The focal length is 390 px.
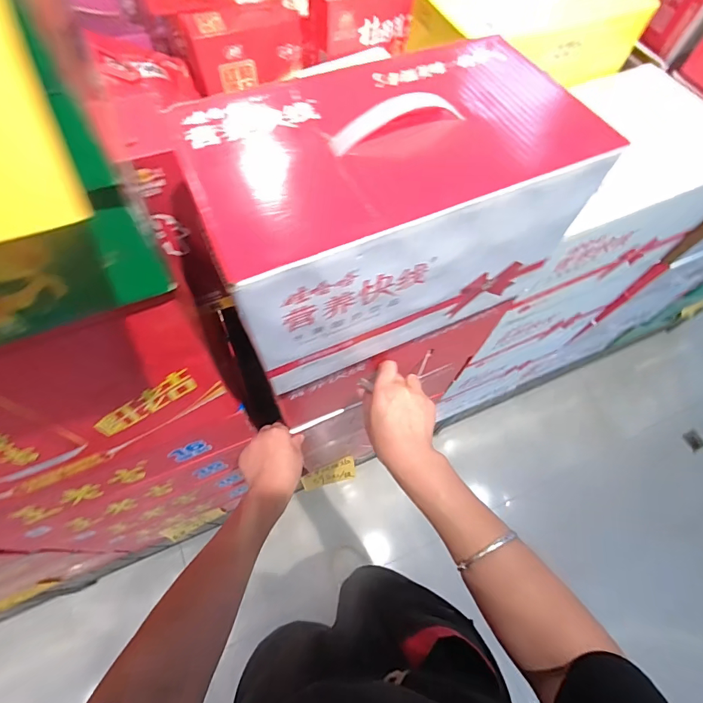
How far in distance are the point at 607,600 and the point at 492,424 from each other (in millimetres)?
827

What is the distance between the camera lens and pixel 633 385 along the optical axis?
150.6cm

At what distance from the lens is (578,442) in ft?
5.238

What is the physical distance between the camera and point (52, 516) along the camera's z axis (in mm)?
564

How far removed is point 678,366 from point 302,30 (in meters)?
1.753

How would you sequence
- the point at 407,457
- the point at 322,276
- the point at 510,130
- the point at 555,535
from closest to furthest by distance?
the point at 322,276
the point at 510,130
the point at 407,457
the point at 555,535

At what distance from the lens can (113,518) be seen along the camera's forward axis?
0.682 meters

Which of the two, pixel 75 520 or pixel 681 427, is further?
pixel 681 427

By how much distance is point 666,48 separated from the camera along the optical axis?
1.863ft

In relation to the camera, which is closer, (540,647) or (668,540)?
(540,647)

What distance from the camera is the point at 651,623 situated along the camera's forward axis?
1.515 metres

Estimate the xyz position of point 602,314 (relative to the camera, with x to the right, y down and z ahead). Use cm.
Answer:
(51.9, -7.7, 81.0)

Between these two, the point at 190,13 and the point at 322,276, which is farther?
the point at 190,13

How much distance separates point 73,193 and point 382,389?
0.357 meters

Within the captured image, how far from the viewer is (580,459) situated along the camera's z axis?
5.303ft

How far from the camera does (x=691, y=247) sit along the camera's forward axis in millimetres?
624

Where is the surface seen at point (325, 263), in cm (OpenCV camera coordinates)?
(-1.7, -5.7, 25.5)

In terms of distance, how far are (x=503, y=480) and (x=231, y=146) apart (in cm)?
174.7

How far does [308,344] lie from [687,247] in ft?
2.164

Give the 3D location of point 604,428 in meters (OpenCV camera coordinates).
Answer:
(0.999, 0.306, 1.545)

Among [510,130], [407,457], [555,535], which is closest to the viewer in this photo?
[510,130]

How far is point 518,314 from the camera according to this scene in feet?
1.872

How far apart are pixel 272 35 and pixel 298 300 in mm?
1223
